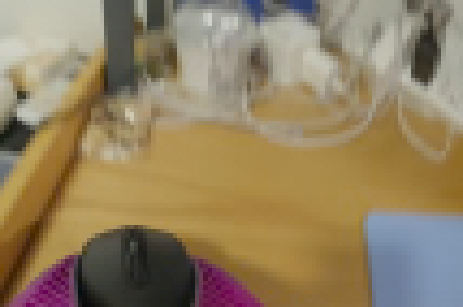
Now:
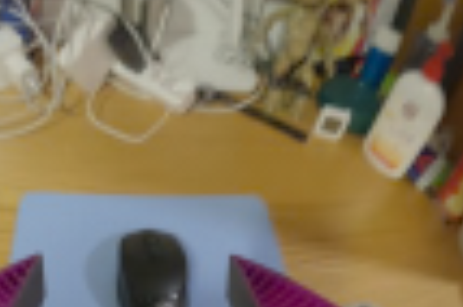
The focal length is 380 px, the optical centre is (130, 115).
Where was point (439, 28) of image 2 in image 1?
out of view
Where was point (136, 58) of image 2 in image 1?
[426, 71]
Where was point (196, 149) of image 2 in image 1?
out of view
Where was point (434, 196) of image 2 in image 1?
out of view
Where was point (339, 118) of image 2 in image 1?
out of view
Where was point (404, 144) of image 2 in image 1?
out of view
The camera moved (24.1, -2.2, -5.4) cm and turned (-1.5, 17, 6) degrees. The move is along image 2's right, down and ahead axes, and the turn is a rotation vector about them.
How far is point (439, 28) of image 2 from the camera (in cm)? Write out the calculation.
In image 1: out of view, so can't triangulate
Estimated depth ≈ 42.9 cm
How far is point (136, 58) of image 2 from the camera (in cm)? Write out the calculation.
In image 1: (426, 71)
Lens distortion: too large to triangulate
Estimated depth ≈ 50.5 cm
